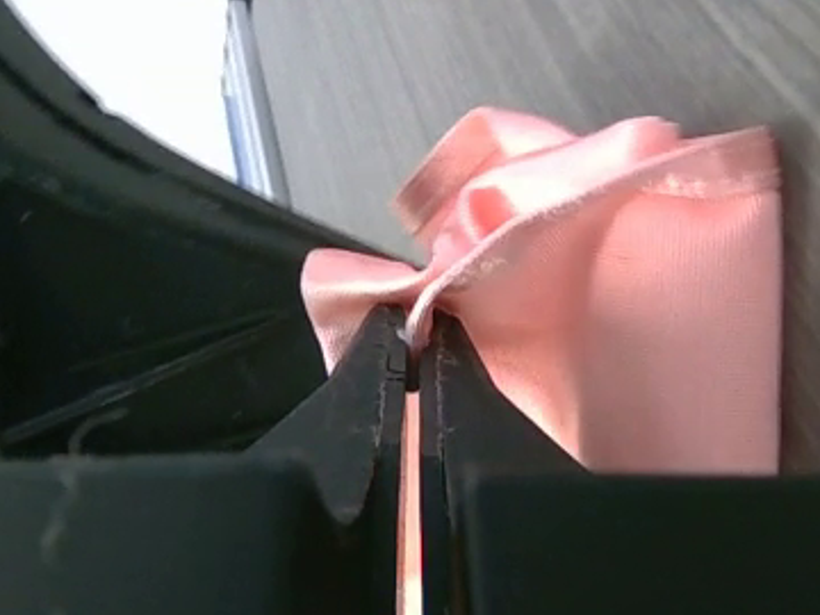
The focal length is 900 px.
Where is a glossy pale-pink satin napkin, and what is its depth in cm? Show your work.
Pixel: (607, 260)
Endpoints: (303, 284), (779, 295)
Size in the image = sqrt((779 - 303)**2 + (295 - 284)**2) = 476 px
Physical size ~ 7.1 cm
Distance = focal length * physical size / size in the image = 900 * 7.1 / 476 = 13.4 cm
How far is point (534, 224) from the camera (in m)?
0.124
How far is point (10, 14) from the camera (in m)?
0.156
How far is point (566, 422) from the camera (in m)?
0.134
